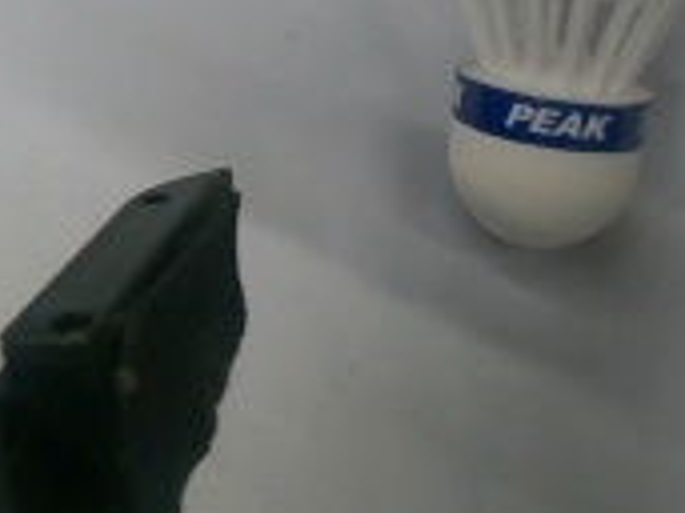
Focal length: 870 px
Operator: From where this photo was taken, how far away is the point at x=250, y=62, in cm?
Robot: 13.1 centimeters.
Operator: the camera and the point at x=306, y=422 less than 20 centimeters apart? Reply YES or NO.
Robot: YES.
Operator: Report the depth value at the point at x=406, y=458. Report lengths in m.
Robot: 0.134 meters.
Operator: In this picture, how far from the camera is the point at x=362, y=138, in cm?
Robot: 13.0 centimeters.
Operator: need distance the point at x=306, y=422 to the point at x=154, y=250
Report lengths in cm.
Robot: 6.2 centimeters.
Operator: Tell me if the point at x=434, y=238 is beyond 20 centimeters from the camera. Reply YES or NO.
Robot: NO.
